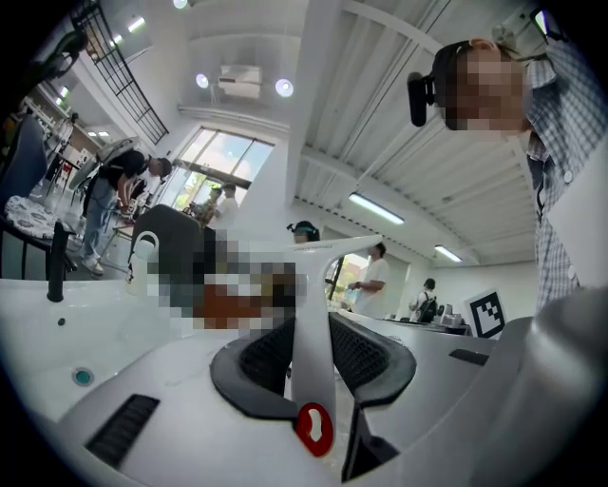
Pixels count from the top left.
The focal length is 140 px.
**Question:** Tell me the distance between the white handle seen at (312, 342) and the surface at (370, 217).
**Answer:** 385 cm

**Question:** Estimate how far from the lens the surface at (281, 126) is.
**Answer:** 387 cm

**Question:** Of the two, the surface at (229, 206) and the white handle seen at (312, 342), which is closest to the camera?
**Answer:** the white handle seen at (312, 342)

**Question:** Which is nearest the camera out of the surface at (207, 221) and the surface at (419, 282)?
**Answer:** the surface at (207, 221)

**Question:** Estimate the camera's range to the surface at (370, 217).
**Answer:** 352 cm

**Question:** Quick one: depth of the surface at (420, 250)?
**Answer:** 407 cm

